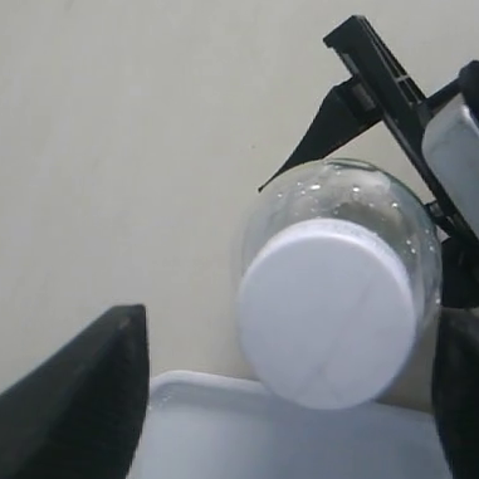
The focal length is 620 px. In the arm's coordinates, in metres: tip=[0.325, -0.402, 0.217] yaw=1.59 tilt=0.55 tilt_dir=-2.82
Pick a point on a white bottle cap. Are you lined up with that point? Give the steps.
White bottle cap: at (327, 311)
Spot straight below the gripper: (313, 344)
Offset right in the image ≈ 0.003 m
Offset up in the image ≈ 0.007 m
Image right, in the arm's axes = (cos(yaw), sin(yaw)) = (cos(1.59), sin(1.59)) = (-0.019, 1.000)
Image up, in the arm's axes = (-sin(yaw), cos(yaw)) = (-1.000, -0.019)
Move = offset right × image right + offset up × image up = 0.003 × (-0.019, 1.000) + 0.007 × (-1.000, -0.019) = (-0.007, 0.003) m
New position = tip + move = (0.325, -0.402) + (-0.007, 0.003) = (0.318, -0.399) m
Distance to move = √((-0.007)² + 0.003²) = 0.008 m
Lined up (within 0.02 m)? 0.008 < 0.02, so yes
